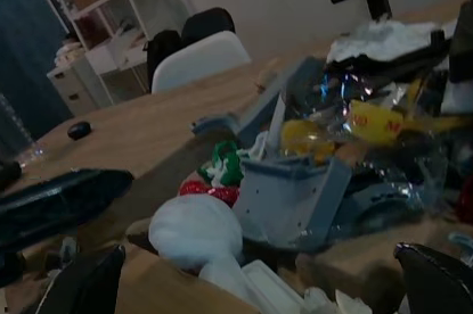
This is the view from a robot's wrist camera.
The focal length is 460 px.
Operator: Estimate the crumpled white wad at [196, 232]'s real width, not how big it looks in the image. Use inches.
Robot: 1.7 inches
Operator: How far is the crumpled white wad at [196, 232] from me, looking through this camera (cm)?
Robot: 20.6 centimeters
